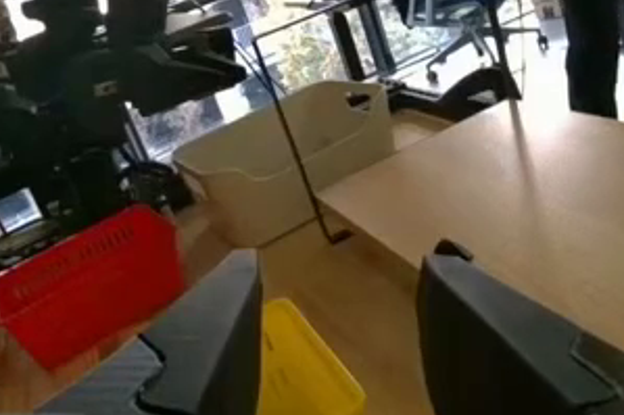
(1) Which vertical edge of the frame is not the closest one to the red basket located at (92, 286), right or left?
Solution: right
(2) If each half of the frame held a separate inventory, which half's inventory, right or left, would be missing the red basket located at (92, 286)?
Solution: right
